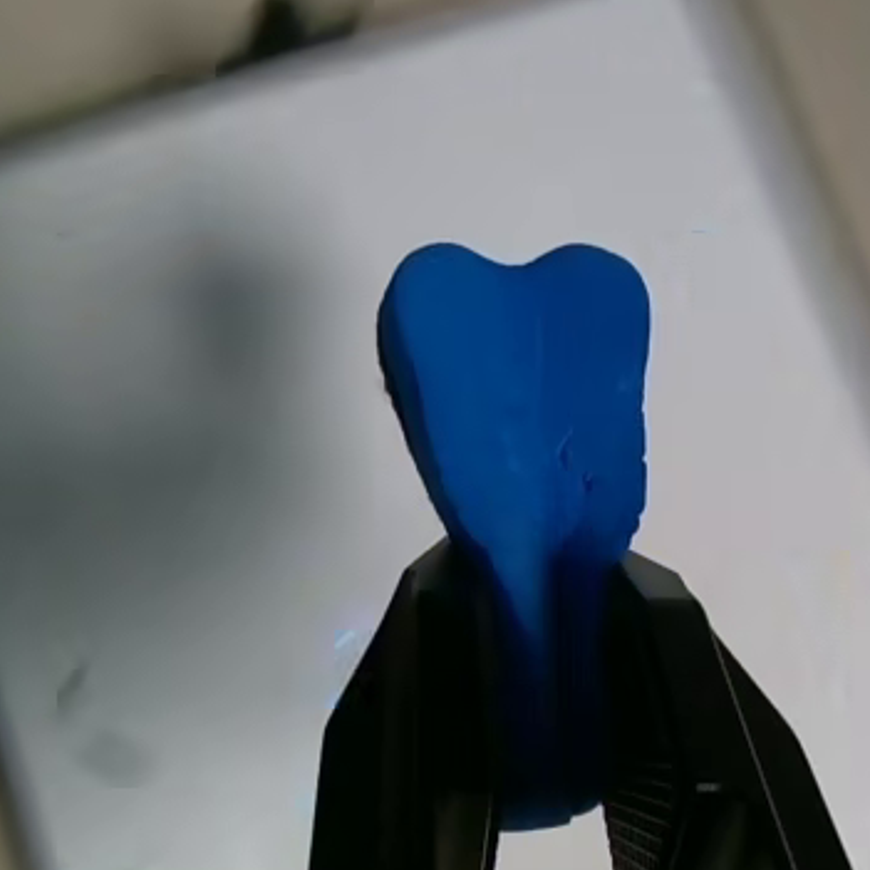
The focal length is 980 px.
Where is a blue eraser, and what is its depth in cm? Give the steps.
Pixel: (514, 363)
Edges: (514, 266), (514, 826)
Size in the image = 826 - 266 = 560 px
Physical size: about 6.7 cm
Distance = focal length * physical size / size in the image = 980 * 6.7 / 560 = 11.7 cm
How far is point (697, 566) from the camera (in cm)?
23.3
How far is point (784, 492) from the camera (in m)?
0.241
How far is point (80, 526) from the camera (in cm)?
22.3
